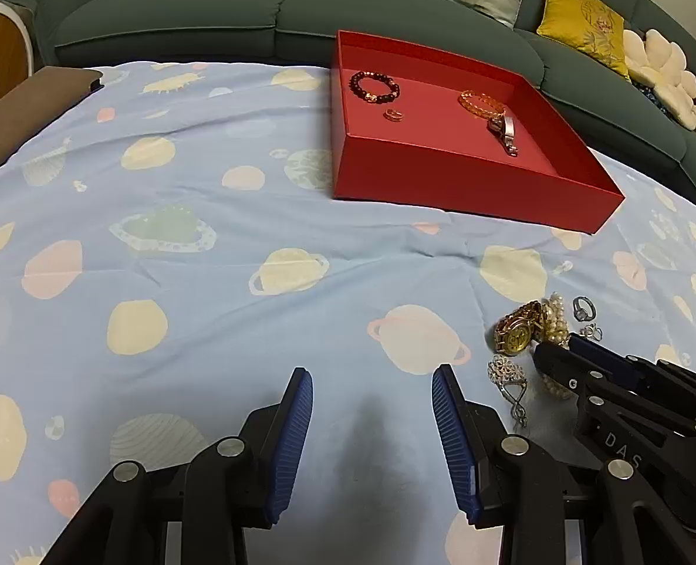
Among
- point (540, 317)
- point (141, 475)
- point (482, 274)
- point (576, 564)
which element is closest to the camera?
point (141, 475)

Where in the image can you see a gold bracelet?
[481, 104]

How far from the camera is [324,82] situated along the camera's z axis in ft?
1.107

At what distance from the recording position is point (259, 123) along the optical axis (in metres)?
0.277

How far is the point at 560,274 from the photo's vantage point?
0.232 meters

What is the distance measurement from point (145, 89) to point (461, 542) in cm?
44.0

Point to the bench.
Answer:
(78, 223)

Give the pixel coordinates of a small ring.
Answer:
[393,114]

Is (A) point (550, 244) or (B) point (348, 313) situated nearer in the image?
(B) point (348, 313)

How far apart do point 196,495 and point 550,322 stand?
0.195 meters

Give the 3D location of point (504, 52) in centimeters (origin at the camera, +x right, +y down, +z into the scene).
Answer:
(39.0, -59.8, 73.7)

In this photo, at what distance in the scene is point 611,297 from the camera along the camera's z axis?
232 mm

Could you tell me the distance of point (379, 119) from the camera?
1.015ft

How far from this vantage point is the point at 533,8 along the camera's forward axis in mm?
931

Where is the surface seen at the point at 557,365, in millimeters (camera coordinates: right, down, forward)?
(108, 43, 163)

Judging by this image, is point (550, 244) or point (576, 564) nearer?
point (576, 564)

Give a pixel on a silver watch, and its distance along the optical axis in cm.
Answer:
(507, 132), 32.3 cm

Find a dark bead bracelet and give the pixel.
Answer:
(374, 88)

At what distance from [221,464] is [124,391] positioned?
103 millimetres

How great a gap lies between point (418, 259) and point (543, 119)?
10.73 inches

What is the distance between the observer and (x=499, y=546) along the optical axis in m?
0.124

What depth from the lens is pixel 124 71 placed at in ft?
1.049
